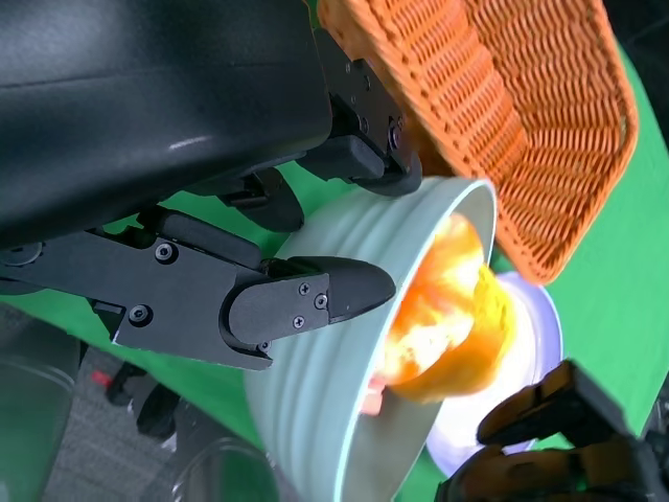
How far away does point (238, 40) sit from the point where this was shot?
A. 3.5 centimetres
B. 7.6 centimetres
B

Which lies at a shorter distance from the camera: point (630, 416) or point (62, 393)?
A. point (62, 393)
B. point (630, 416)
A

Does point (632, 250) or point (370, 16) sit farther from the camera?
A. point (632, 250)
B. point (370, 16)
A

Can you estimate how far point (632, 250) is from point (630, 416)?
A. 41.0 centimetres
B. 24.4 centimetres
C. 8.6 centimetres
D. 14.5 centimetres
B

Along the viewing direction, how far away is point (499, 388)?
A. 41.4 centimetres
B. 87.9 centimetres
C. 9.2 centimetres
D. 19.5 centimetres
A

